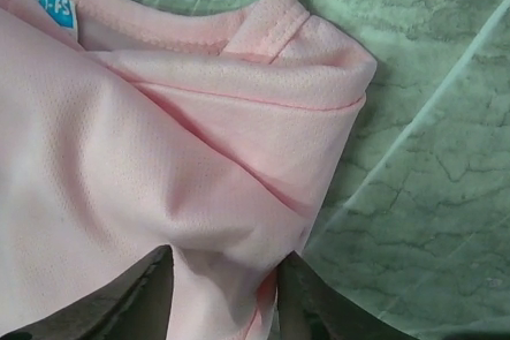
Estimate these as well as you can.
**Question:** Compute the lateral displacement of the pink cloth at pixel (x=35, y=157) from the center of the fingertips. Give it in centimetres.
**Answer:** 6.7 left

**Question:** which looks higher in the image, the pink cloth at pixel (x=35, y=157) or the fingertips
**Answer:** the pink cloth at pixel (x=35, y=157)

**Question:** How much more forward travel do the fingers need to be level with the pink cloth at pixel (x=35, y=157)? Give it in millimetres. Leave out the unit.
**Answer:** 32

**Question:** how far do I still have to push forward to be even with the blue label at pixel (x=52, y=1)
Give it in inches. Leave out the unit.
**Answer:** 3.3

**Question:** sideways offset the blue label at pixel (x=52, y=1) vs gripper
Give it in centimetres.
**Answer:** 6.5 left

